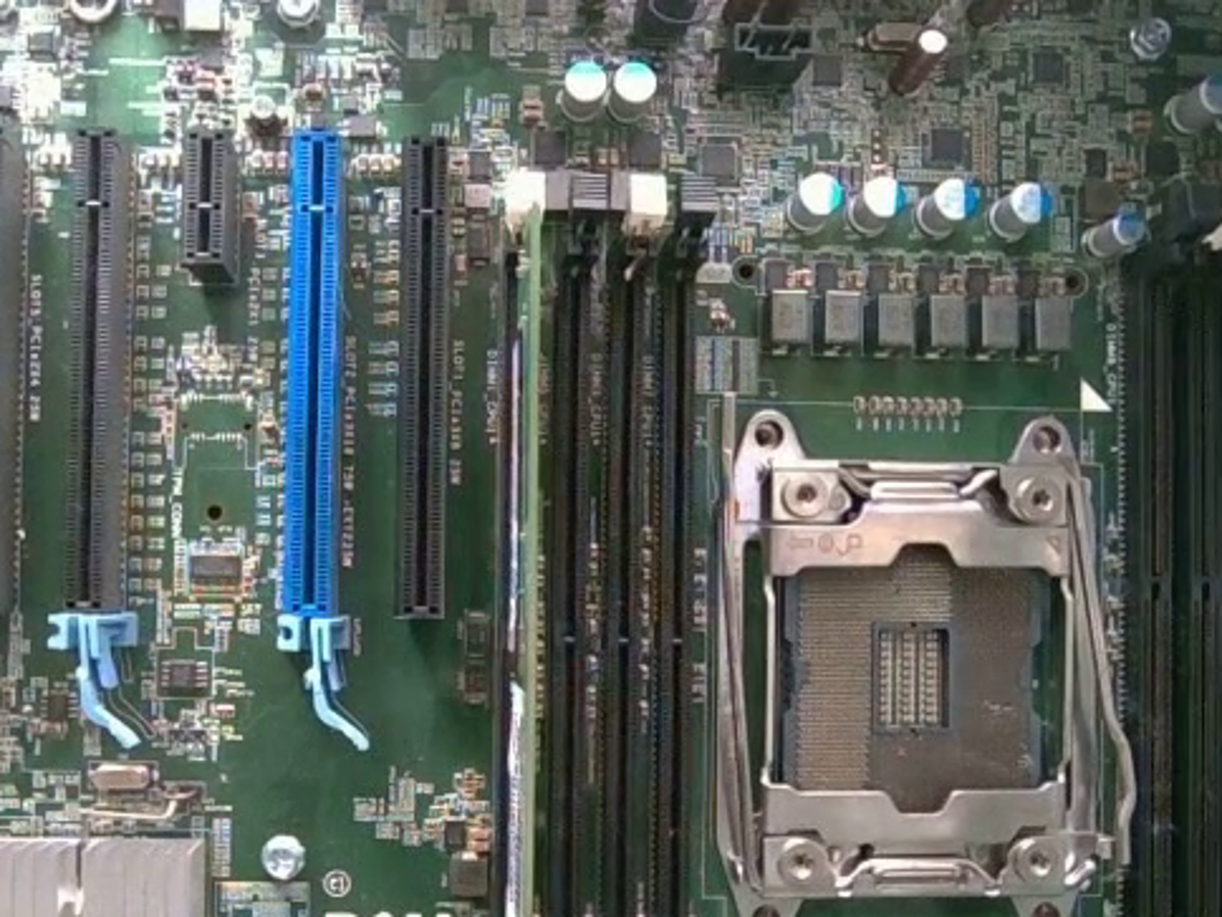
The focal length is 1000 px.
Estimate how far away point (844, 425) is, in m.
0.20
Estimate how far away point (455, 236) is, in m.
0.19
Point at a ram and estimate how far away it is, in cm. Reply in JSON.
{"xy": [528, 554], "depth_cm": 18.3}
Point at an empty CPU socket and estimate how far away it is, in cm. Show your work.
Location: (920, 663)
Edge pixels: (909, 469), (913, 896)
Apparent span = sqrt((913 - 909)^2 + (896 - 469)^2) = 427 px
True span ≈ 8.2 cm
Depth = focal length * true span / apparent span = 1000 * 8.2 / 427 = 19.2 cm
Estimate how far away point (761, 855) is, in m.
0.19
